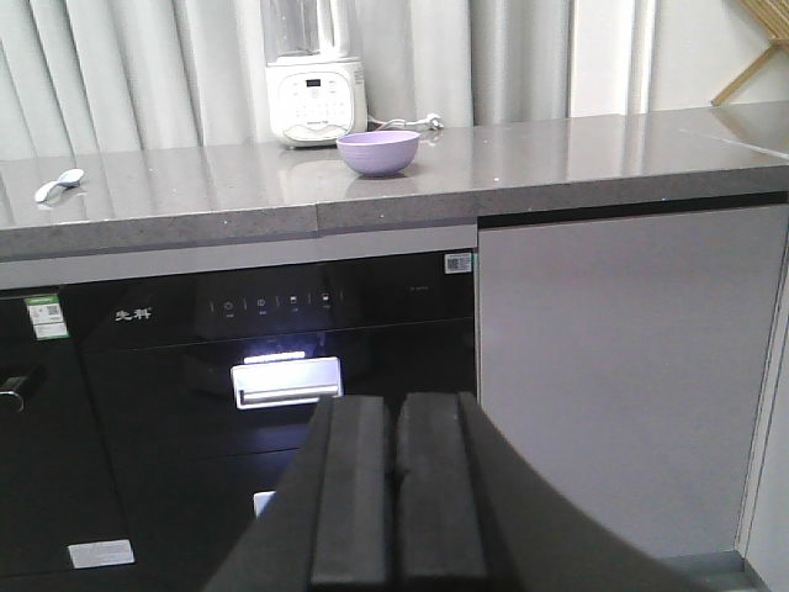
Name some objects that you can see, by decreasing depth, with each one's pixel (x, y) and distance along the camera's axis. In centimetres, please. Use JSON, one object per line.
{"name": "white blender", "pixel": [316, 91], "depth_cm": 122.1}
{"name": "white spoon", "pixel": [72, 178], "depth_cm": 105.2}
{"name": "black disinfection cabinet", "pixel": [190, 449], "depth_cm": 97.7}
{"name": "purple bowl", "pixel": [377, 153], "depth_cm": 92.4}

